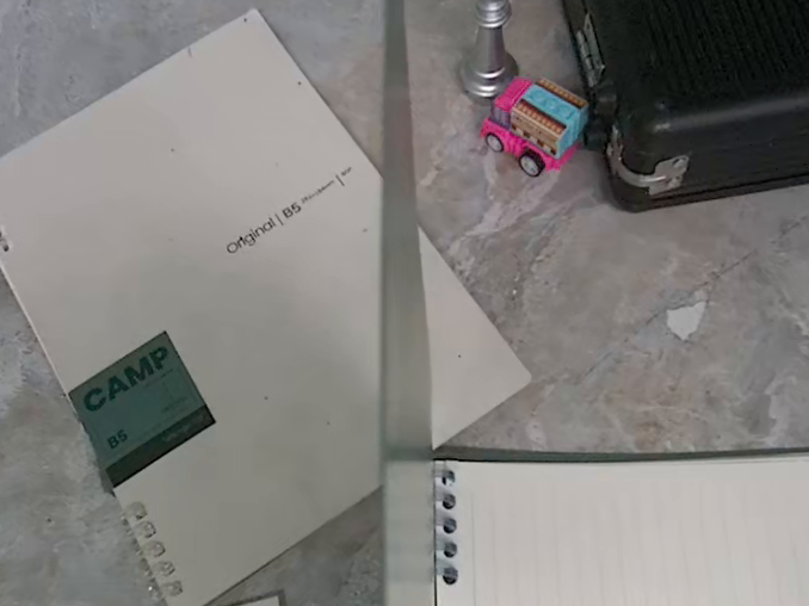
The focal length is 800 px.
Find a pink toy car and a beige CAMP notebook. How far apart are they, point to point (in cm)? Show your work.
Pink toy car: pixel (538, 115), depth ≈ 38.2 cm
Beige CAMP notebook: pixel (172, 224), depth ≈ 41.5 cm
Offset across the image ≈ 18.8 cm
Depth offset = 41.5 − 38.2 = 3.3 cm
Distance = √(offset across the image² + depth offset²) = √(18.8² + 3.3²) = 19.1 cm
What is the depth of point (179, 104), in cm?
44.2
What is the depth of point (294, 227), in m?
0.408
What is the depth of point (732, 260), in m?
0.383
